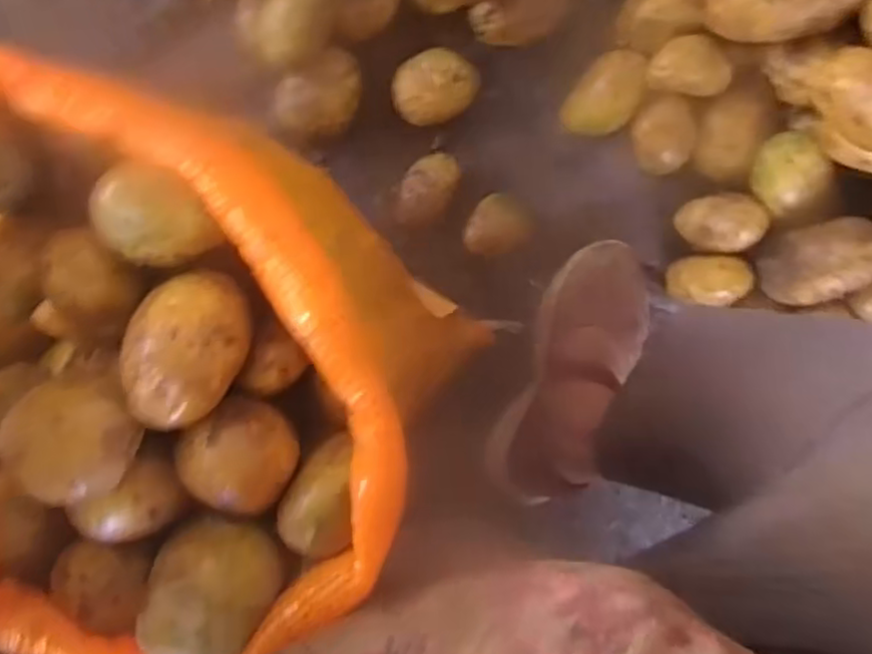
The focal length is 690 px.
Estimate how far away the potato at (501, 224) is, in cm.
66.9
